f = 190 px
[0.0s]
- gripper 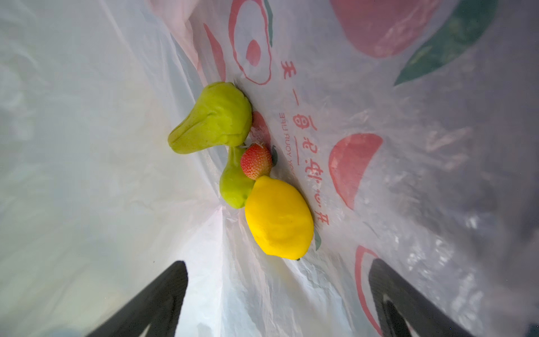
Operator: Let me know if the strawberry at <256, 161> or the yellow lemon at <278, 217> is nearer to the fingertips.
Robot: The yellow lemon
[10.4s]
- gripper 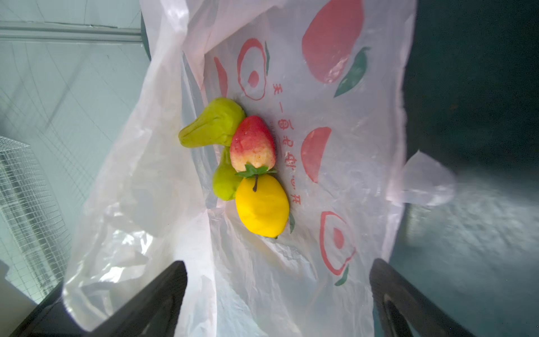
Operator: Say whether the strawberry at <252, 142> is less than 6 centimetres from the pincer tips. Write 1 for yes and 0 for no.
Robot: 0
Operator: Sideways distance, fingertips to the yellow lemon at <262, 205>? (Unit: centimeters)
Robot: Left 1.4 centimetres
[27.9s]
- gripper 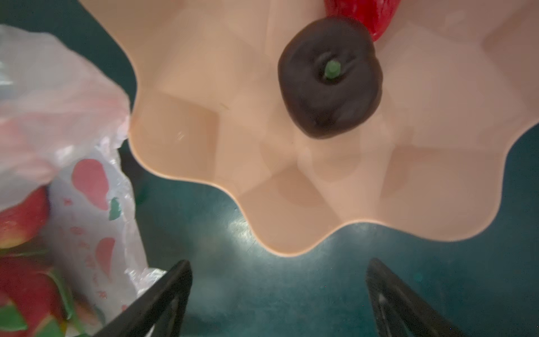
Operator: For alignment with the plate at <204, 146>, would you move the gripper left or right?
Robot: Left
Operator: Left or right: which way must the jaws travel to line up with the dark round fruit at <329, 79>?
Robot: Right
